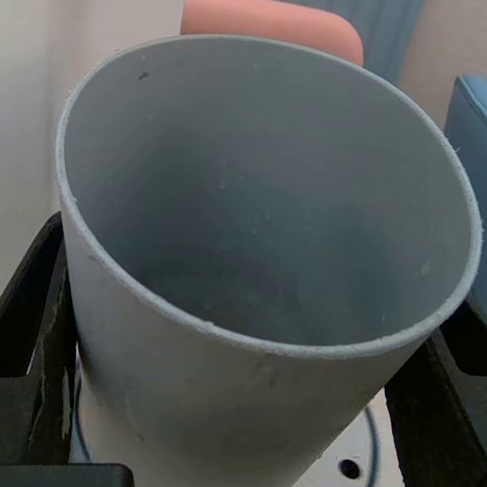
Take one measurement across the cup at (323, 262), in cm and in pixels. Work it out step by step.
True span ≈ 7.3 cm
Endpoints: (71, 285), (480, 249)
Apparent span = √((480 - 71)² + (285 - 249)²) = 411 px
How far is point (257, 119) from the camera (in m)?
0.138
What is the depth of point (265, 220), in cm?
15.4
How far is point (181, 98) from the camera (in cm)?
13.1
